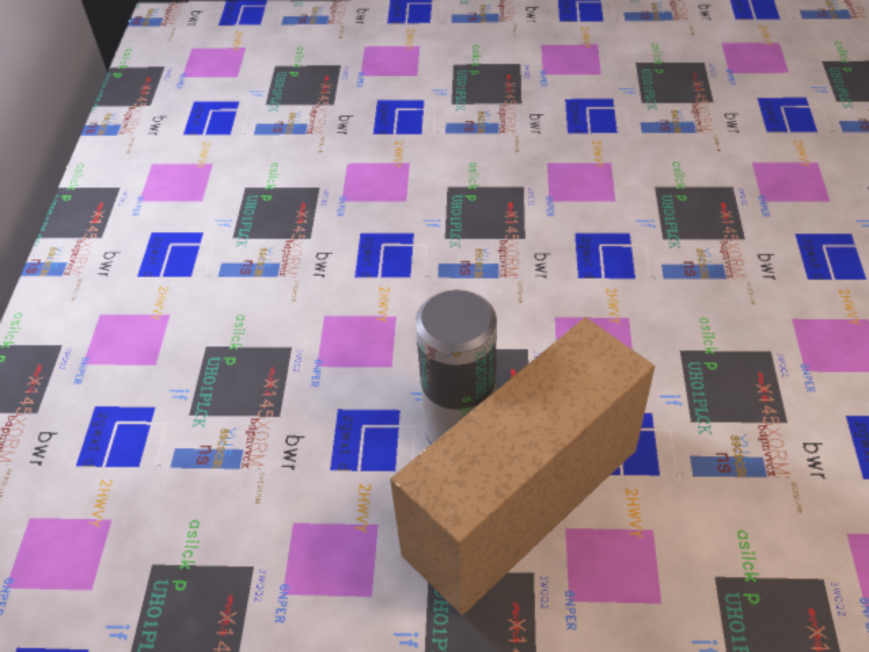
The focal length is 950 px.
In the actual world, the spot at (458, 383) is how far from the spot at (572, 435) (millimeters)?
~85 millimeters
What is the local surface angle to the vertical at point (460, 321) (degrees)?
~90 deg
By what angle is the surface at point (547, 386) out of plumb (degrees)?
~90 deg
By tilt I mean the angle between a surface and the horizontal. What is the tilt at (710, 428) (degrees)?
~0 deg
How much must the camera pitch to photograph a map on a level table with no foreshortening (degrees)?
~39 deg
